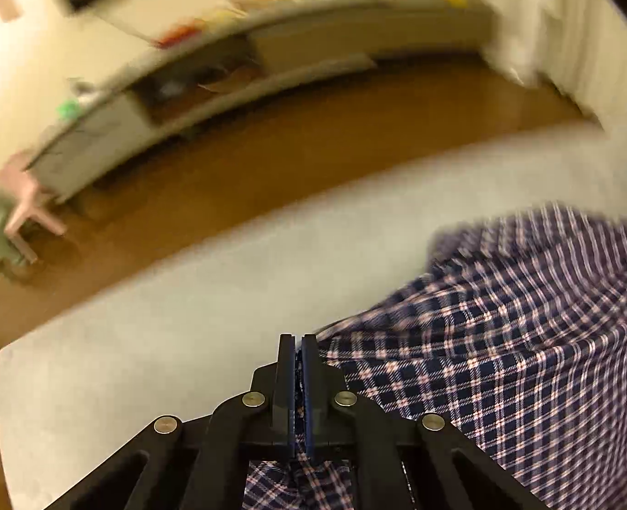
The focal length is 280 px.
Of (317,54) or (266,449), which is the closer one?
(266,449)

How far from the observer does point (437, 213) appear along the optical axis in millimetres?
205

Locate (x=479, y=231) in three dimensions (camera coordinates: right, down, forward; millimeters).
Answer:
(126, -19, 190)

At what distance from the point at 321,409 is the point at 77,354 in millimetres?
277

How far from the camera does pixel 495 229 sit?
7.35 inches

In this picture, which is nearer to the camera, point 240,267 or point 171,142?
point 240,267

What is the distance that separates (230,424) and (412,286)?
5.73 inches

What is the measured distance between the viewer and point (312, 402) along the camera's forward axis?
78 mm

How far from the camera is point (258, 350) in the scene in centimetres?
18.0

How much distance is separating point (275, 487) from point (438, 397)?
110mm

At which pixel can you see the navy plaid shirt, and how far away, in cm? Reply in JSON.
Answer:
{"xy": [504, 360], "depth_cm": 13.5}

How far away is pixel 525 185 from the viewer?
0.668 ft

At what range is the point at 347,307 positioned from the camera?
0.183 meters

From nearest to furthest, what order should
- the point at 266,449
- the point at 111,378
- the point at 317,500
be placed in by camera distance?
the point at 266,449 → the point at 317,500 → the point at 111,378

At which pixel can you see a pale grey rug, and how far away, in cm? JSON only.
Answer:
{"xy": [187, 312], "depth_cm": 20.3}

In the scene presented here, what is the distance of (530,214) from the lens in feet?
0.618

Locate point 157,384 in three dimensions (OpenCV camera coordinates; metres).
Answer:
(-0.118, 0.098, 0.178)

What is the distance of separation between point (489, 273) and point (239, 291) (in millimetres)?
182

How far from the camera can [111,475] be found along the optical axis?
40 mm
